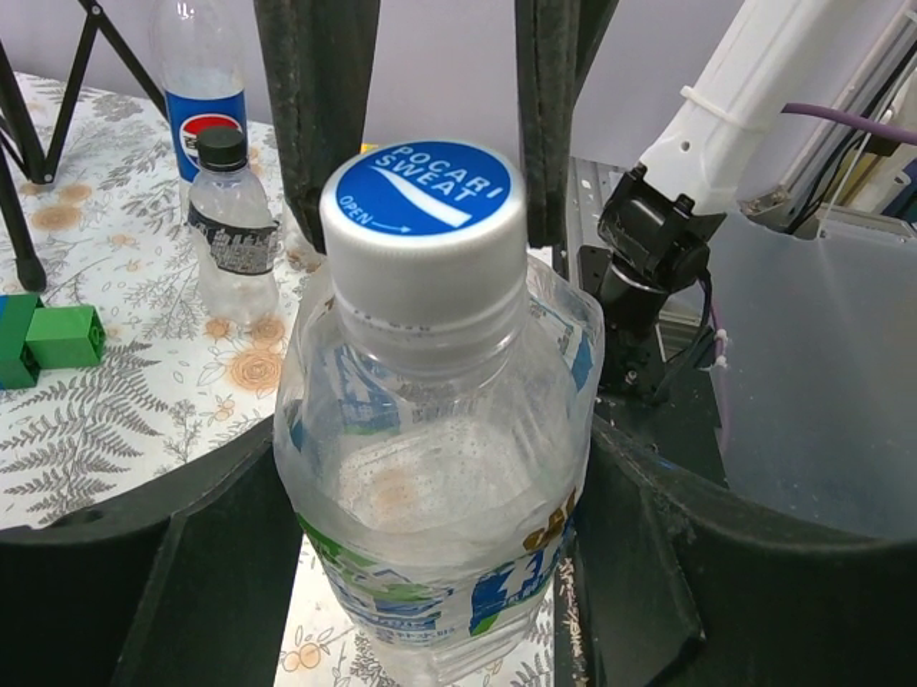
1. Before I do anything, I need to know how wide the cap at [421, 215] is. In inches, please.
Something like 1.1 inches.
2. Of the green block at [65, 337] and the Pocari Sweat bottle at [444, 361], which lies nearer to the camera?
It's the Pocari Sweat bottle.
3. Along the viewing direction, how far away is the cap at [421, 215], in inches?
The cap at [421, 215] sits about 2.8 inches away.
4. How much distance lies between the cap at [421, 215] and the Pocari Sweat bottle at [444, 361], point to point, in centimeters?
~2.2 centimeters
